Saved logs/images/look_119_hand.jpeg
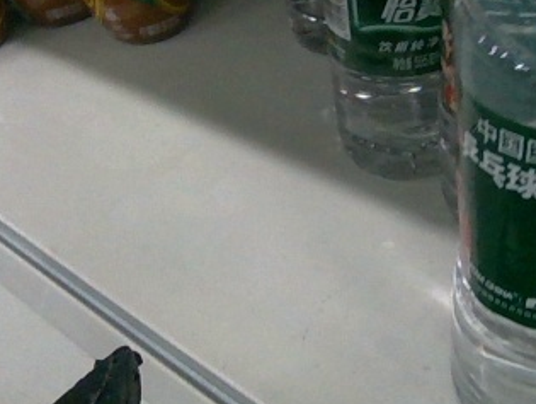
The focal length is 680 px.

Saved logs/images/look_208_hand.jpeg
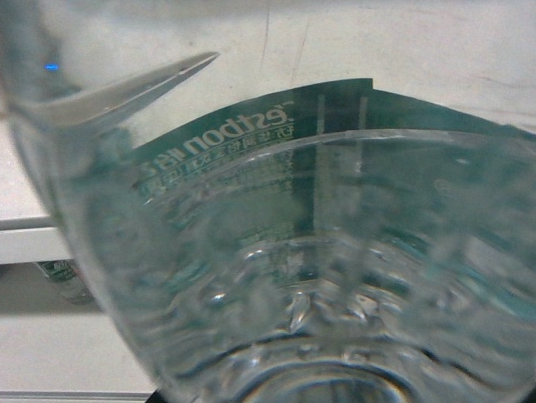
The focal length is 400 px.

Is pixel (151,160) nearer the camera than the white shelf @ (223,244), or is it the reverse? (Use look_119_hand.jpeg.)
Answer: white shelf @ (223,244)
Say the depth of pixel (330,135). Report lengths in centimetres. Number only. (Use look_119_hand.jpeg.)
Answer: 34.8
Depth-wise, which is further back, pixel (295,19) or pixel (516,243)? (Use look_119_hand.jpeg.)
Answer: pixel (295,19)
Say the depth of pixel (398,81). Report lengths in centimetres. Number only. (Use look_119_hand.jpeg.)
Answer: 27.0
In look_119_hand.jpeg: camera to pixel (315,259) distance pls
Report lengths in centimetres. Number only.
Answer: 28.8
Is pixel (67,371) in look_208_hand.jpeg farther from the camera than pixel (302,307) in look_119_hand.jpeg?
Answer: yes
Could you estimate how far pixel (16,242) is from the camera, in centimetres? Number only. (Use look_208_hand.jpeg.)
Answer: 28.2
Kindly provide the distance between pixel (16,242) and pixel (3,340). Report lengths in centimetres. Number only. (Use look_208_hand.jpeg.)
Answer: 38.4
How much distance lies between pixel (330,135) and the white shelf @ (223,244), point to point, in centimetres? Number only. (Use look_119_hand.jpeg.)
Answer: 8.6
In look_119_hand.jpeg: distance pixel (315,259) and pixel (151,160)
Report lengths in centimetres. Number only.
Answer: 11.6
